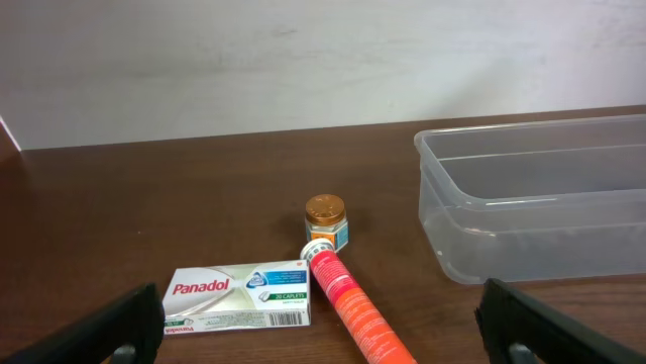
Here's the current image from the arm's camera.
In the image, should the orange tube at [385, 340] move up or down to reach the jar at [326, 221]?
up

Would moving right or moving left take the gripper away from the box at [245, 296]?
right

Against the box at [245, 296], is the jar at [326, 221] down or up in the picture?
up

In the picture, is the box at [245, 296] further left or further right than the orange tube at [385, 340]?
left

